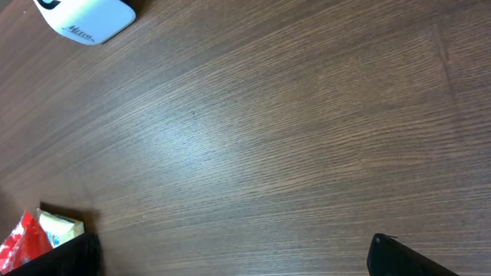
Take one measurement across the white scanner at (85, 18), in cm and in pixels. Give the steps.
Physical span ~ 9.5 cm
Opposite edges: (44, 18), (134, 18)
Span in pixels = 134 - 44 = 90 px
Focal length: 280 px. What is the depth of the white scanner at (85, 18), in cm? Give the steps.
Distance = focal length * physical span / span in pixels = 280 * 9.5 / 90 = 29.6 cm
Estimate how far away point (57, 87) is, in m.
0.40
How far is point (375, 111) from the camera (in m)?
0.23
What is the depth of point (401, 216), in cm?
23.5
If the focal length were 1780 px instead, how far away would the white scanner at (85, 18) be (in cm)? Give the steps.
Distance = focal length * physical span / span in pixels = 1780 * 9.5 / 90 = 187.9 cm
